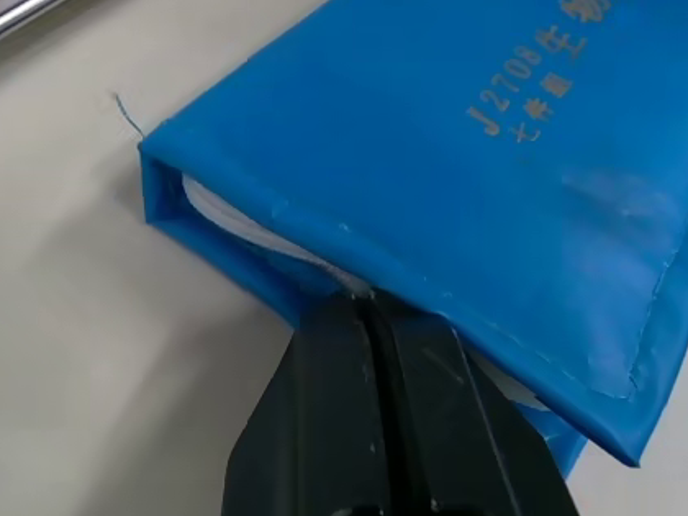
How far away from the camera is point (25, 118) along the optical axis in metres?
0.123

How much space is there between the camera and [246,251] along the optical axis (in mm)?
108

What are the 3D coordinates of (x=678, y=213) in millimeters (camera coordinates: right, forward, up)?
(56, 112, 8)

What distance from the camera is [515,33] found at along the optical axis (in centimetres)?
13.1

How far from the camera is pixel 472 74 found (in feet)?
0.396

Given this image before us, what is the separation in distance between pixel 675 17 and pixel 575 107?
0.048 meters

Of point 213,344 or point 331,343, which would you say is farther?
point 213,344

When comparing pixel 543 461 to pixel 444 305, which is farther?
pixel 444 305

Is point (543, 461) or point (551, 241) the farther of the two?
point (551, 241)

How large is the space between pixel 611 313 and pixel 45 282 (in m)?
0.090

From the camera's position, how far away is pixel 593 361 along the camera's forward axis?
9.0 cm

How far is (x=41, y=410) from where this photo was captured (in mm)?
94

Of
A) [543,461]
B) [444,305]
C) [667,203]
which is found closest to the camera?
[543,461]

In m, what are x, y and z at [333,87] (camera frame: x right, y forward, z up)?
(-0.002, 0.112, 0.030)

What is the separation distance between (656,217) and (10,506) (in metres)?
0.109

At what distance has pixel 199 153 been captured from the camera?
0.329 ft

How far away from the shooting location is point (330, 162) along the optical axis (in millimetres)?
101

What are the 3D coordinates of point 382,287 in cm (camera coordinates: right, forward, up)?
(0.5, 9.1, -0.4)

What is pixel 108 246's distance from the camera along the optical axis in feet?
0.363

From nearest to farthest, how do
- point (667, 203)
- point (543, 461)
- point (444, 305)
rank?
point (543, 461) → point (444, 305) → point (667, 203)

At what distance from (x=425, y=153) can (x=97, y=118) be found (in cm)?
6.7

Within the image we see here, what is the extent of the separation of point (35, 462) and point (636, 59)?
0.436ft

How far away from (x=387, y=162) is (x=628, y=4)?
0.082 meters
